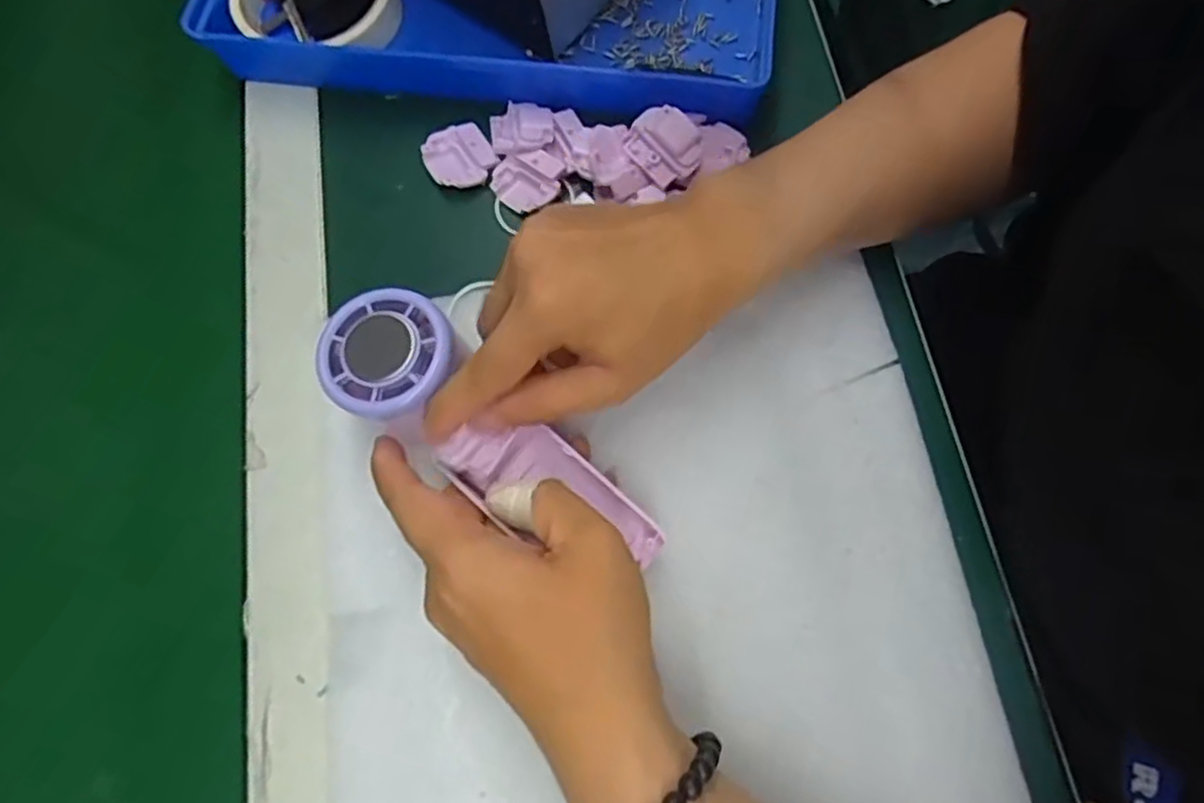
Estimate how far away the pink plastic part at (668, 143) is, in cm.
37.8
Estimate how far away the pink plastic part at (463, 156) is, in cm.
39.9
